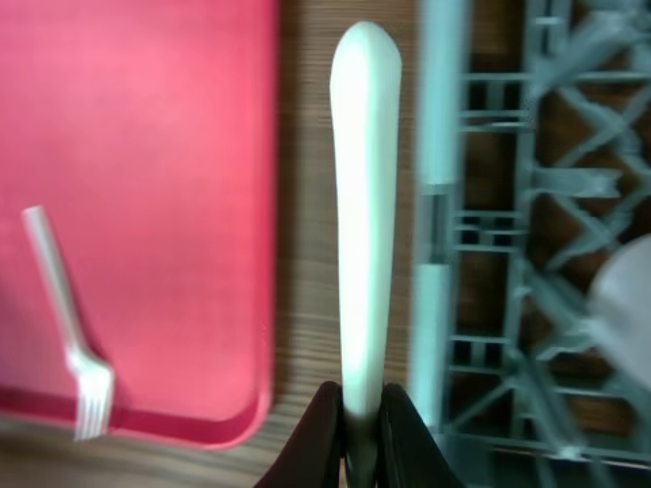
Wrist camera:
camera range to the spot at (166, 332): 316 millimetres
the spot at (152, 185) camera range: 299 millimetres
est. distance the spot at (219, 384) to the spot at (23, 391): 167 millimetres
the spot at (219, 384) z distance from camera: 312 millimetres
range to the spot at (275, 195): 280 millimetres
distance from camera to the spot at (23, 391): 358 millimetres
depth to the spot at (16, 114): 317 millimetres
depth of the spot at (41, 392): 353 millimetres
